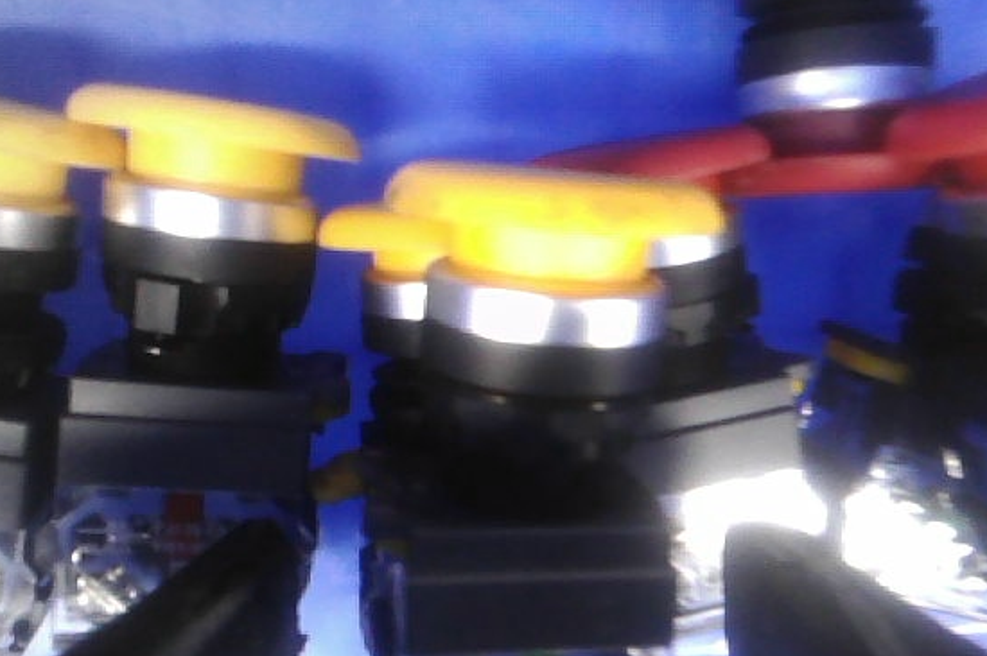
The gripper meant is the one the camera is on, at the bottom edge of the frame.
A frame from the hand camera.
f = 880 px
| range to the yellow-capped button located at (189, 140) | 105 millimetres |
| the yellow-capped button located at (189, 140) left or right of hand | Left |
